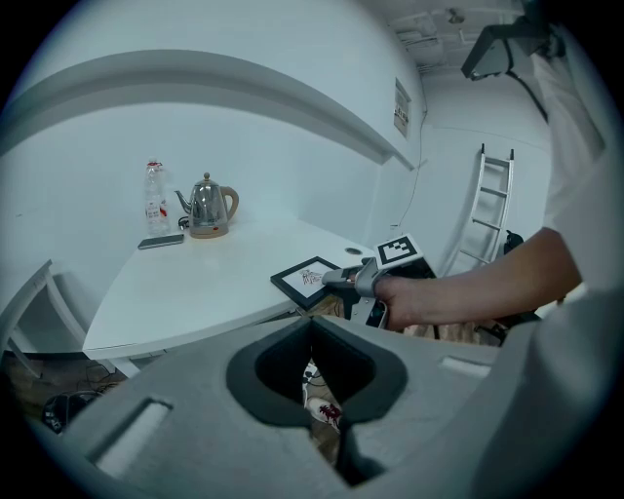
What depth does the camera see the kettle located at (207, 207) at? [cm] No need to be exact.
46cm.
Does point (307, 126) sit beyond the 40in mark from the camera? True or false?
False.
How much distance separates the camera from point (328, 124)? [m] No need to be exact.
0.78m.
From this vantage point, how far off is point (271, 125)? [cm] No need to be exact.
60cm.
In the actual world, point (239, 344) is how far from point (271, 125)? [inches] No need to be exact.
34in.
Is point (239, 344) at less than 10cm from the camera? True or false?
True.
